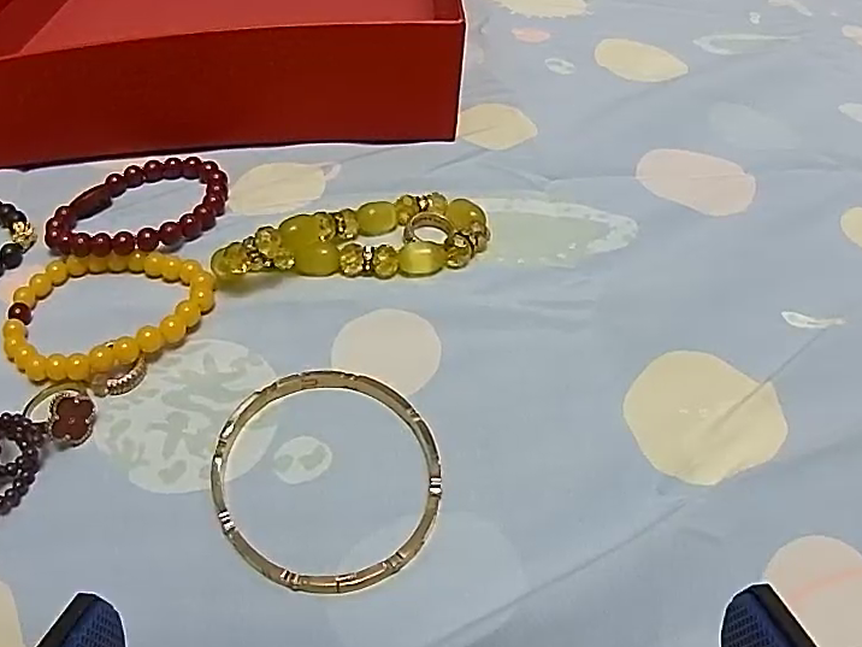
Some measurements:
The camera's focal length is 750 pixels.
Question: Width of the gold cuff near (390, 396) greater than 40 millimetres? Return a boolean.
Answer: True

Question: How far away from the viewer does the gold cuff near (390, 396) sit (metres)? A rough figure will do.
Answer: About 0.19 metres.

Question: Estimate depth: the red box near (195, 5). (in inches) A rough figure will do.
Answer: About 14 inches.

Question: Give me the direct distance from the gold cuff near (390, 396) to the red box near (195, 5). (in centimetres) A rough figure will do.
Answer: About 31 centimetres.

